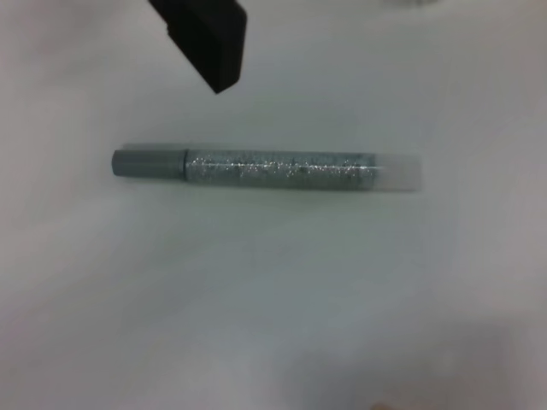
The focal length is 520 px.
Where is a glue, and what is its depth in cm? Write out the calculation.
Location: (265, 168)
Endpoints: (113, 165), (418, 173)
Apparent size = sqrt((418 - 113)^2 + (173 - 165)^2) = 305 px
Physical size: about 13.4 cm
Depth = focal length * physical size / apparent size = 520 * 13.4 / 305 = 22.8 cm
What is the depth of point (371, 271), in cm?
21.2
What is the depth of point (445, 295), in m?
0.21
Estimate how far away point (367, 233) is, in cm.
21.7
